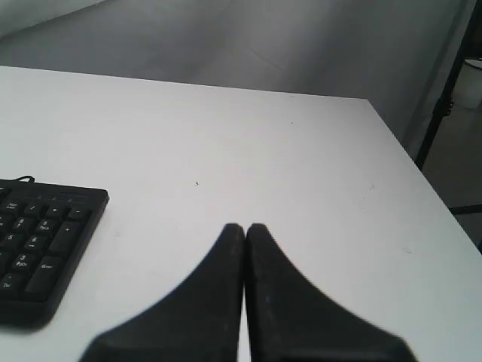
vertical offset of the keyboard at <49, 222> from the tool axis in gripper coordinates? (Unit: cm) 8.5 centimetres down
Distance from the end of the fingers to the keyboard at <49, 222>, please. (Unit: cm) Approx. 26.5 centimetres
